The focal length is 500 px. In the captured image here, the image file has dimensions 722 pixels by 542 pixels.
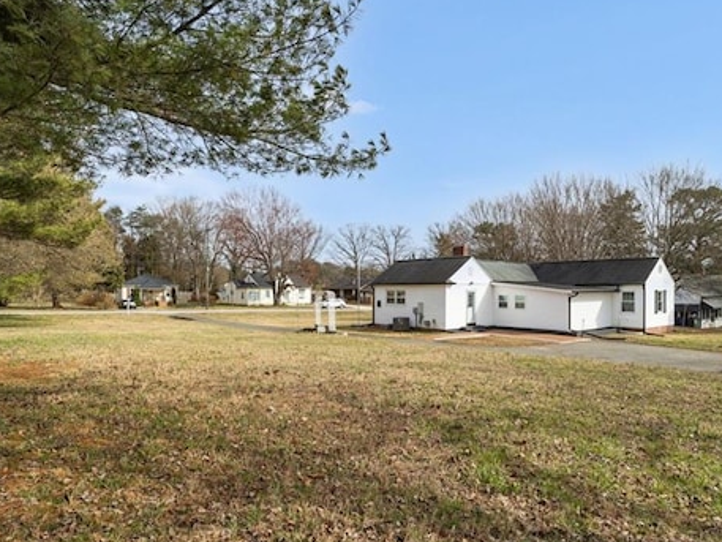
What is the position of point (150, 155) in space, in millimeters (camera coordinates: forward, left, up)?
(5678, 2315, 1264)

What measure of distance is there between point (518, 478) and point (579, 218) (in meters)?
34.3

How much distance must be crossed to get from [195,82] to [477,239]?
39.0m

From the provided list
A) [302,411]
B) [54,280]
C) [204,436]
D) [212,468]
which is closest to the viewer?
[212,468]

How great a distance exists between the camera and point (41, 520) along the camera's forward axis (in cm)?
381

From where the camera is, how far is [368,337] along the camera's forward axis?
19.9 metres

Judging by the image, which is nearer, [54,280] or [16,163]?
[16,163]

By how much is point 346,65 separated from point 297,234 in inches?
1951

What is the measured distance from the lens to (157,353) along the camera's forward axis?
13650 mm

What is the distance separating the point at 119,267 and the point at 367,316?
23216mm

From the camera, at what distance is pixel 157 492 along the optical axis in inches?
171

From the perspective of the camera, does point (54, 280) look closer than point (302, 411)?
No

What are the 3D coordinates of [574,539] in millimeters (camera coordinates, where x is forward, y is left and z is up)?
(3489, -1535, -1933)

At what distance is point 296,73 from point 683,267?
37.4 metres

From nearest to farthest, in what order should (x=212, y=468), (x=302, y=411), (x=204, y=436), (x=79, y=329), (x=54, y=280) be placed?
(x=212, y=468), (x=204, y=436), (x=302, y=411), (x=79, y=329), (x=54, y=280)

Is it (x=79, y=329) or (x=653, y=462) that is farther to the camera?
(x=79, y=329)

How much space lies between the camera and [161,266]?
197 ft

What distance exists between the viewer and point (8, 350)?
13.8 meters

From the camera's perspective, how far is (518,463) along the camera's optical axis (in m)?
5.01

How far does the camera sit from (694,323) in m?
29.0

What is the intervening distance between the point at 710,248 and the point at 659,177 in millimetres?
5871

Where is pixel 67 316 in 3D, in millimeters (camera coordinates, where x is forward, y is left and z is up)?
(30229, 17415, -2768)

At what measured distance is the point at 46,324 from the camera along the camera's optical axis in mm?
23779
